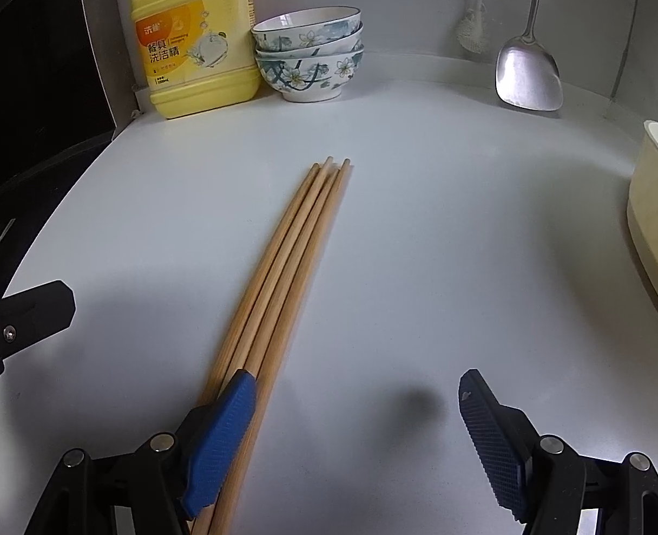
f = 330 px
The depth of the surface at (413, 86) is 37.5 centimetres.
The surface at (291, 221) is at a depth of 19.4 centimetres.
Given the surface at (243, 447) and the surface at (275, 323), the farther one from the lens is the surface at (275, 323).
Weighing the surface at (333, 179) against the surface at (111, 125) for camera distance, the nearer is the surface at (333, 179).
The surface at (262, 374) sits 12.9 centimetres from the camera.
